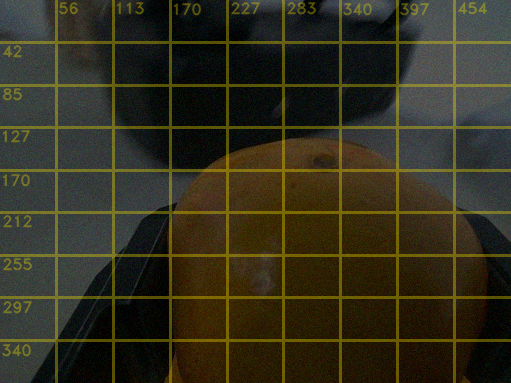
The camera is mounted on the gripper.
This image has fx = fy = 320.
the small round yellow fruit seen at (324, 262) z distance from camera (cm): 5.4
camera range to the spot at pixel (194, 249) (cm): 6.1
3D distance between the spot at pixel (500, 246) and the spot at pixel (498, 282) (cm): 0.9
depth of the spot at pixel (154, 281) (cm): 6.4
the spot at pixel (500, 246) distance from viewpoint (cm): 6.6
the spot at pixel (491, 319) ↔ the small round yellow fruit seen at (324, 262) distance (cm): 3.8
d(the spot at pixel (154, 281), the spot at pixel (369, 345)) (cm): 4.2
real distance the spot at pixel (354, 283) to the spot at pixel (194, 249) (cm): 3.0
